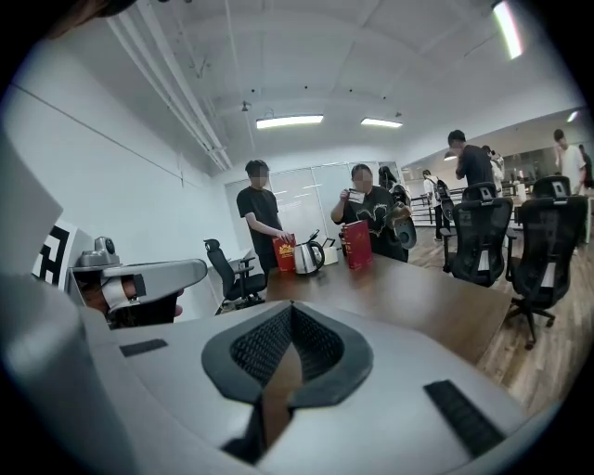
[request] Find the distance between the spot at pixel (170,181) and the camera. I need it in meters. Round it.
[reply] 1.4 metres
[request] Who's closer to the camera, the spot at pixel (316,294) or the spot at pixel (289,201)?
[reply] The spot at pixel (316,294)
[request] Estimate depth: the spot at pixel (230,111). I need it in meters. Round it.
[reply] 2.1 metres
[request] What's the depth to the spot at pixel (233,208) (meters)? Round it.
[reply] 3.1 metres
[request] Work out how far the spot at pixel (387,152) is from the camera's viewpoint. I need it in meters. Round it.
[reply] 3.8 metres
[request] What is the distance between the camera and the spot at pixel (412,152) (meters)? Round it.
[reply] 3.4 metres
